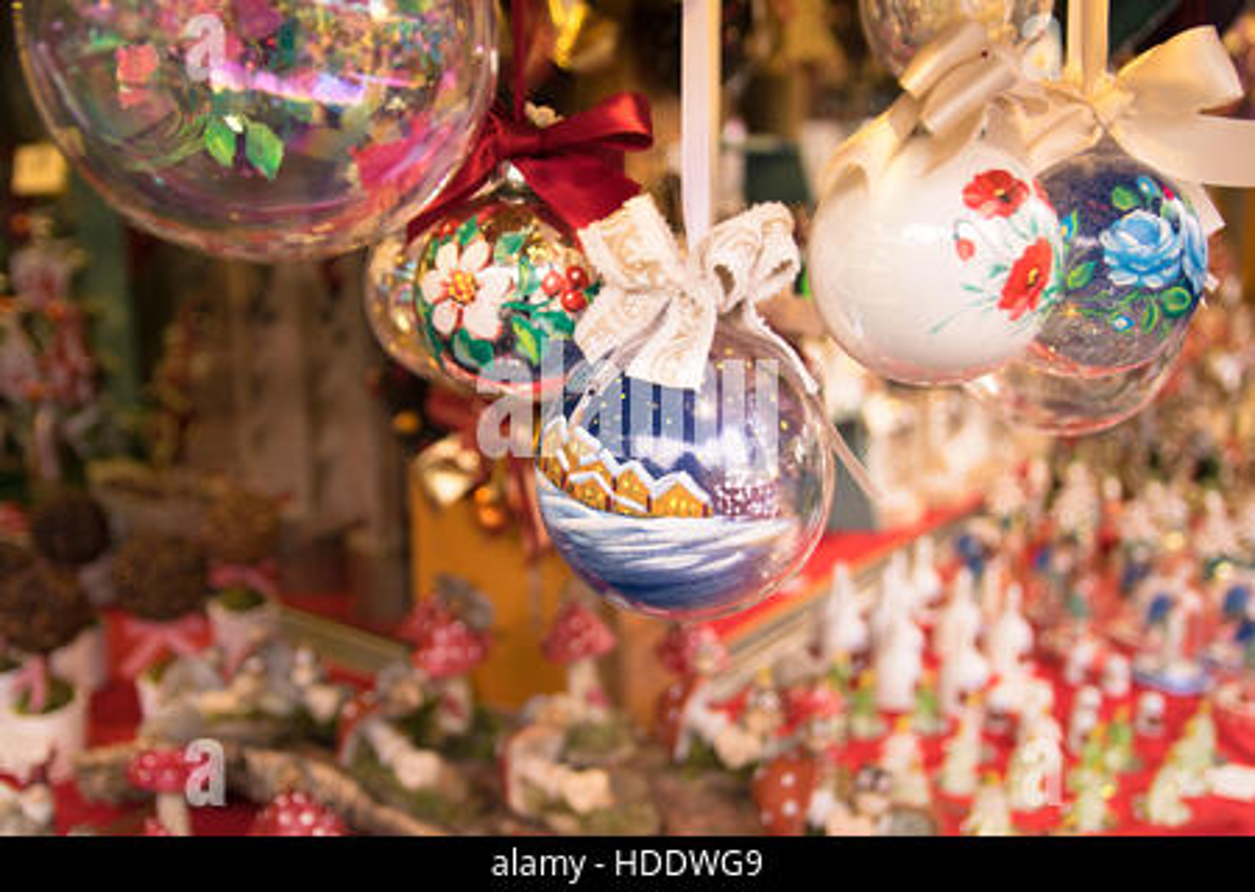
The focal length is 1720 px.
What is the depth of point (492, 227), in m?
0.550
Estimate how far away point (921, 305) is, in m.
0.484
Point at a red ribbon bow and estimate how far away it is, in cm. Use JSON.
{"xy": [556, 160], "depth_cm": 55.2}
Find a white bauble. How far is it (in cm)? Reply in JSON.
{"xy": [938, 263], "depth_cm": 47.8}
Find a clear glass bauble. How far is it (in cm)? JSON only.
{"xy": [687, 480], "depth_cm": 47.5}
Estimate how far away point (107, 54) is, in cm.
42.5
